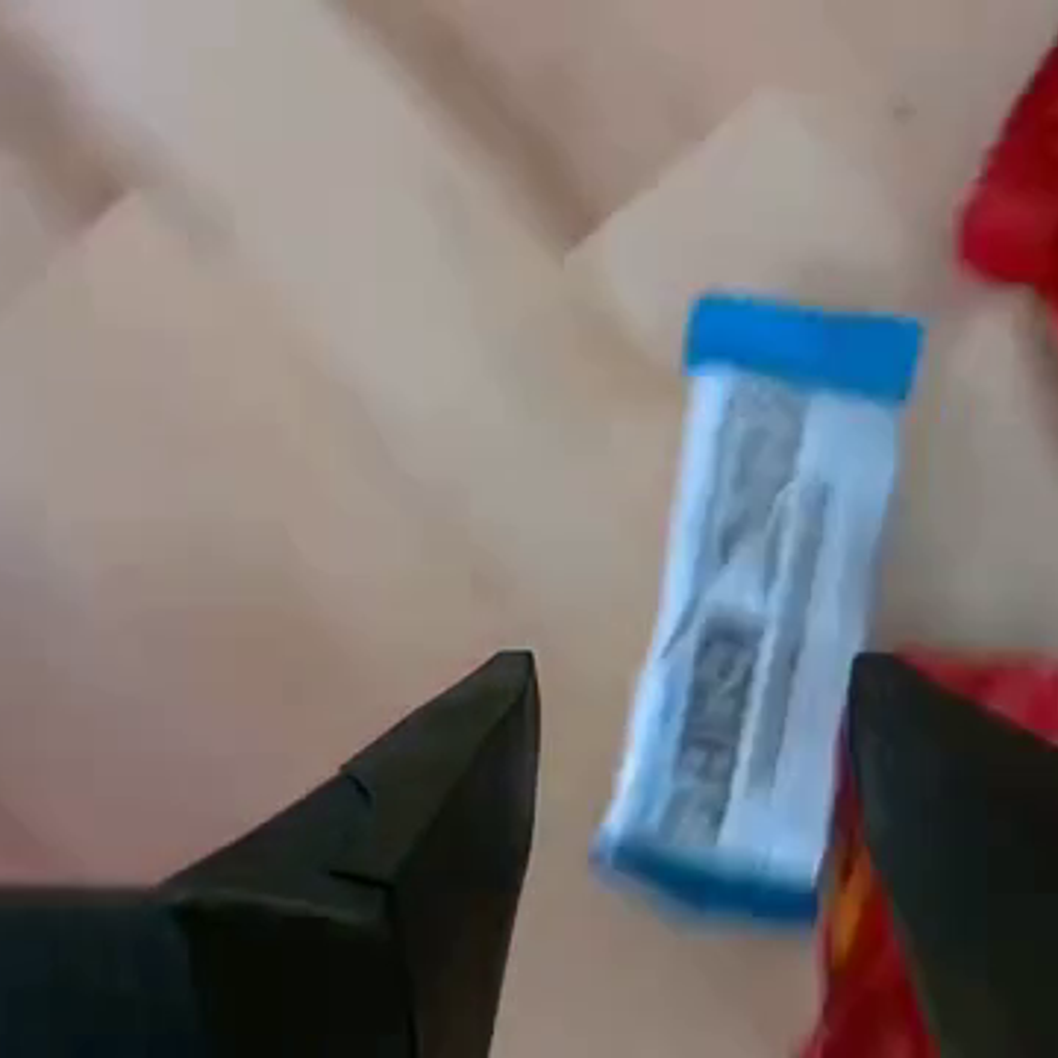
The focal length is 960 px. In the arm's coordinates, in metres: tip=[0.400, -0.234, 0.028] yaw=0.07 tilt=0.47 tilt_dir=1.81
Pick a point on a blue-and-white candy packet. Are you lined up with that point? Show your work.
Blue-and-white candy packet: pixel (759, 630)
Where the gripper would land: (705, 691)
Offset right in the picture: about 0.009 m
Offset up in the picture: about 0.008 m
Picture right, in the arm's axes = (cos(yaw), sin(yaw)) = (cos(0.07), sin(0.07)) = (0.998, 0.070)
Picture up, in the arm's axes = (-sin(yaw), cos(yaw)) = (-0.070, 0.998)
Move = offset right * picture right + offset up * picture up = 0.009 * (0.998, 0.070) + 0.008 * (-0.070, 0.998) = (0.008, 0.009) m
Target = tip + move = (0.400, -0.234) + (0.008, 0.009) = (0.408, -0.225) m
Distance to move = sqrt(0.008^2 + 0.009^2) = 0.012 m
Lined up (within 0.02 m)? 0.012 < 0.02, so yes
